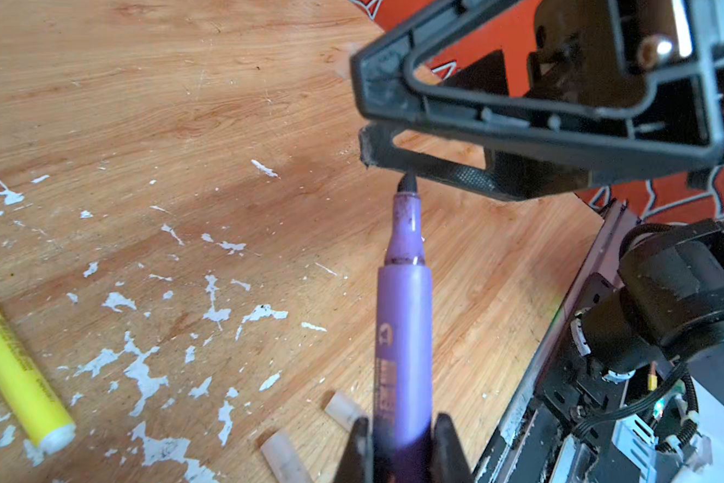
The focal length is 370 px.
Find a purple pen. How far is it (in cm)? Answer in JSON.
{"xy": [406, 286], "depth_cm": 8.4}
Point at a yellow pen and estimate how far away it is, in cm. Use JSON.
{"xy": [28, 393], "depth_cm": 18.7}
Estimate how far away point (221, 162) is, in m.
0.340
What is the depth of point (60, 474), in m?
0.184
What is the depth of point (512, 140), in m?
0.092
